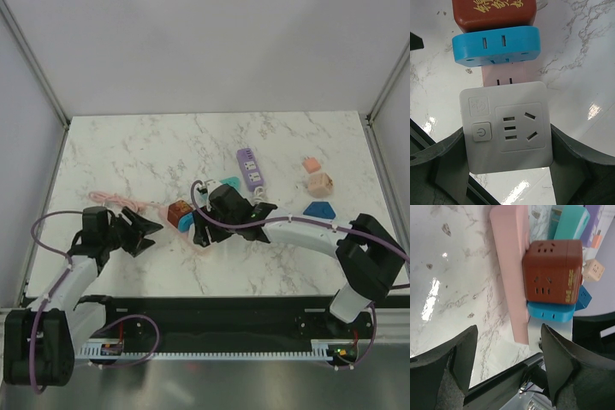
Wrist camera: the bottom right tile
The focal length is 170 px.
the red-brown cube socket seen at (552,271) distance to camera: 161mm
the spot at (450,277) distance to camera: 161mm
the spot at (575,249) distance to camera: 164mm
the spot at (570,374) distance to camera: 79mm
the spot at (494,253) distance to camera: 199mm
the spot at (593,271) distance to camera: 549mm
